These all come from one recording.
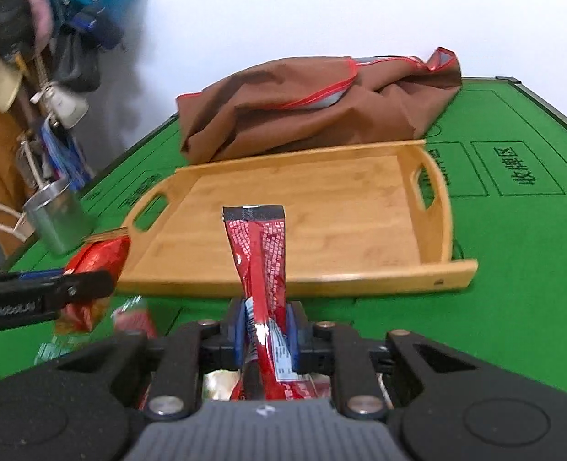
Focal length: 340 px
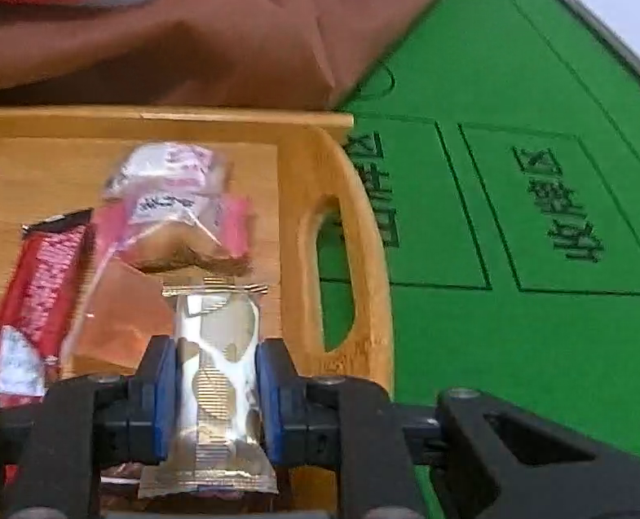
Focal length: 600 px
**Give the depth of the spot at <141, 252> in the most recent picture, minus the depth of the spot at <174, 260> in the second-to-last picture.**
-0.111m

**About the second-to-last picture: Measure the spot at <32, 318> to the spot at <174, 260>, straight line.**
0.225m

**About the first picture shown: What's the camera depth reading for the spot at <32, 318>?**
0.130m

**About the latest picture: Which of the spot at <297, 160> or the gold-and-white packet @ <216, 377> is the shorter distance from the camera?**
The gold-and-white packet @ <216, 377>

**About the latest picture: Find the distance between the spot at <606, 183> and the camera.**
0.373m

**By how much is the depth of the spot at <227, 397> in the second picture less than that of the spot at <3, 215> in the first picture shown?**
0.669m

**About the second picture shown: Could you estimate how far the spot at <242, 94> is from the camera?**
0.324m

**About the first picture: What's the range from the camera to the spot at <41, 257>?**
0.452m

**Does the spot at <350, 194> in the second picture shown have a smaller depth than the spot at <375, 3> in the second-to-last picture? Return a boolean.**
True

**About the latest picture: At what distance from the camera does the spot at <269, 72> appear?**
0.315m

